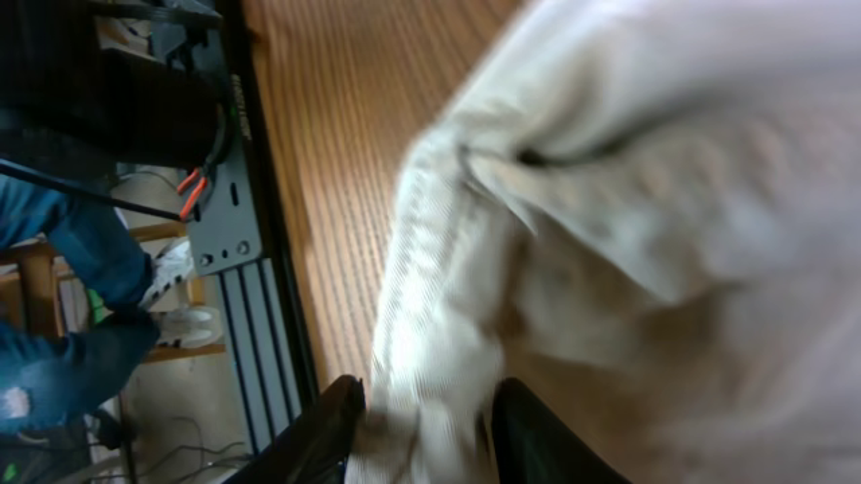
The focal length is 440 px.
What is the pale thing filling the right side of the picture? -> a piece of light-coloured cloth
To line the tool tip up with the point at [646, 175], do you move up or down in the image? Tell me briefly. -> Should be up.
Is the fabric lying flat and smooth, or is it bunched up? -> The fabric is bunched up and creased.
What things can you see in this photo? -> pale cloth, wooden tabletop, black gripper tips, metal rail, cables, a person's legs in jeans, shoes
